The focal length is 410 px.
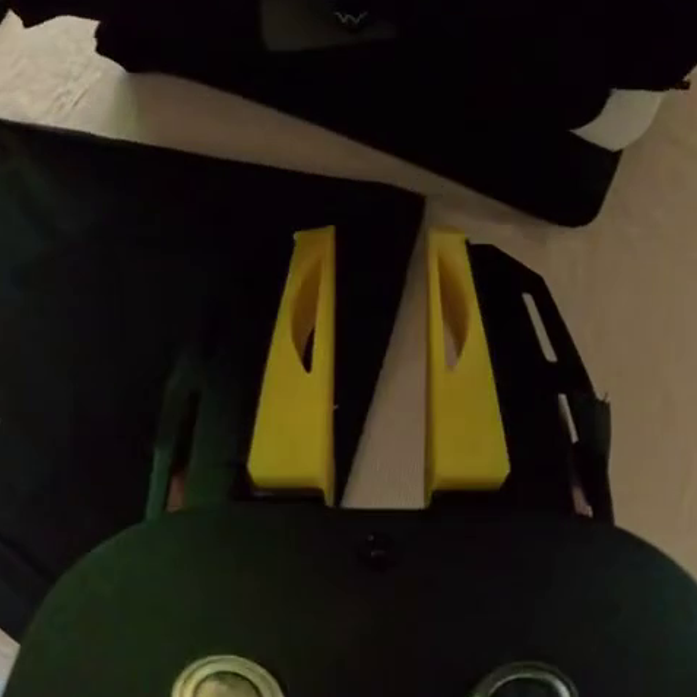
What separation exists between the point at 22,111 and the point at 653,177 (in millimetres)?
432

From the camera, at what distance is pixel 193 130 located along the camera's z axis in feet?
0.663

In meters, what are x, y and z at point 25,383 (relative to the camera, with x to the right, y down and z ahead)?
(-0.204, 0.035, 0.220)

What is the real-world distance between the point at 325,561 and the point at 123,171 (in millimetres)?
232

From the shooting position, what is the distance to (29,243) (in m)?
0.213

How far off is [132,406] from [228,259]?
0.098m

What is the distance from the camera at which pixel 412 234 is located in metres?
0.188

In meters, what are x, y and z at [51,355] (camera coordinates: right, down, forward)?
(-0.179, 0.015, 0.216)

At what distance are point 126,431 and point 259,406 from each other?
17.6 cm

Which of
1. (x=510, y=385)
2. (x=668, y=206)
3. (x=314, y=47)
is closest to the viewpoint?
(x=510, y=385)

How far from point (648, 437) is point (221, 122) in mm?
297

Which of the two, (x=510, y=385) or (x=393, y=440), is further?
(x=393, y=440)

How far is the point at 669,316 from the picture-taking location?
0.183 meters

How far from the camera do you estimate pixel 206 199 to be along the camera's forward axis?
0.644 ft

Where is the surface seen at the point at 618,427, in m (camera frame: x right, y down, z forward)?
(0.141, 0.050, 0.191)

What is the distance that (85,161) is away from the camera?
0.204 metres

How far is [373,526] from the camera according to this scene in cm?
5.6

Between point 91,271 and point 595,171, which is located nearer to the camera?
point 595,171

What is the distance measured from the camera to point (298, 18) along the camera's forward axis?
0.122 metres

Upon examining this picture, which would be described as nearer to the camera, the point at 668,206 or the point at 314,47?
the point at 314,47

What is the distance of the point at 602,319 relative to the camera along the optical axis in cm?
18.7

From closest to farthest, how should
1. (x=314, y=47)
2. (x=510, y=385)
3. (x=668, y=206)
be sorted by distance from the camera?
(x=510, y=385)
(x=314, y=47)
(x=668, y=206)
